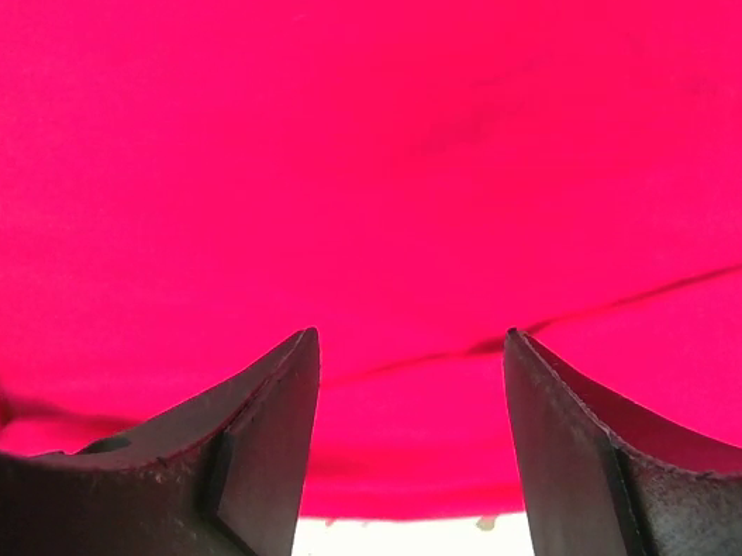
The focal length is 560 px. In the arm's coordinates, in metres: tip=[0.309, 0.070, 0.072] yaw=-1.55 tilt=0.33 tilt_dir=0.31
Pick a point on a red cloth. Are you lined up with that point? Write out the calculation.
Red cloth: at (411, 145)
Where the gripper would land: (428, 236)
Offset right in the picture ≈ -0.005 m
Offset up in the picture ≈ 0.035 m
Picture right, in the arm's axes = (cos(yaw), sin(yaw)) = (cos(-1.55), sin(-1.55)) = (0.021, -1.000)
Picture up, in the arm's axes = (-sin(yaw), cos(yaw)) = (1.000, 0.021)
Move = offset right × picture right + offset up × picture up = -0.005 × (0.021, -1.000) + 0.035 × (1.000, 0.021) = (0.035, 0.006) m
New position = tip + move = (0.309, 0.070) + (0.035, 0.006) = (0.344, 0.076) m
Length of the move = √(0.035² + 0.006²) = 0.036 m
Lined up (within 0.02 m)? 0.036 ≥ 0.02, so no
